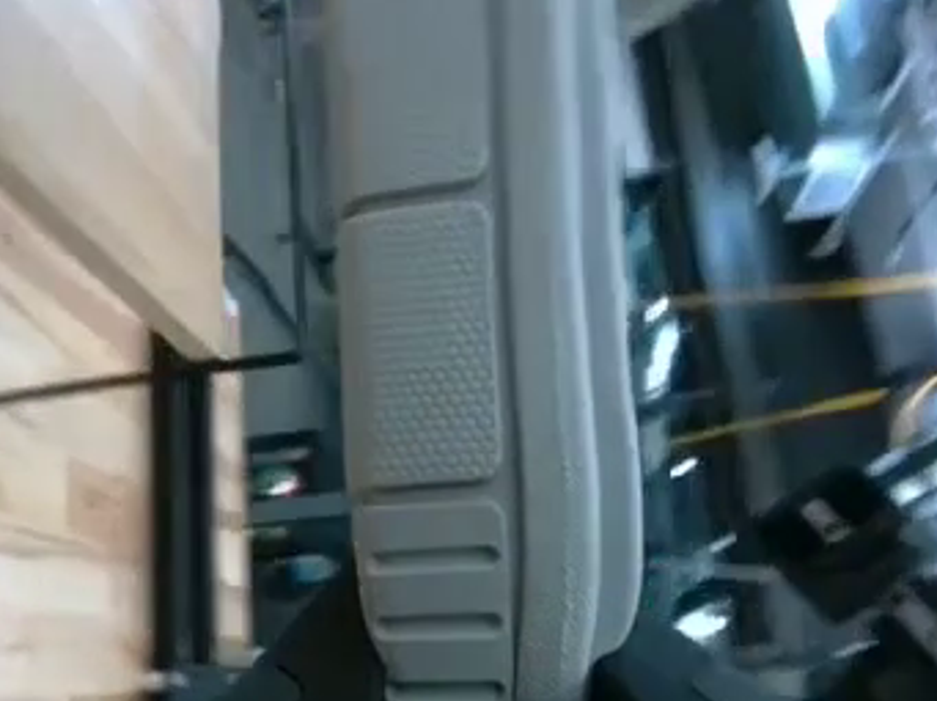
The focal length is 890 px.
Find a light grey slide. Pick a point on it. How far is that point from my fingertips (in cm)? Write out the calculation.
Where the fingertips would meet: at (454, 585), depth: about 11.0 cm
Light grey slide: at (468, 6), depth: about 7.0 cm
Ahead = object depth - fingertip depth = 7.0 - 11.0 = -4.0 cm
Right of the fingertips: about -0.3 cm
Down from the fingertips: about -5.2 cm
Total distance = sqrt(ahead^2 + right^2 + down^2) = sqrt((-4.0)^2 + (-0.3)^2 + (-5.2)^2) = 6.6 cm
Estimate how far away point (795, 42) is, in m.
4.184
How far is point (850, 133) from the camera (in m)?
4.009
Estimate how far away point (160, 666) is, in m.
0.588
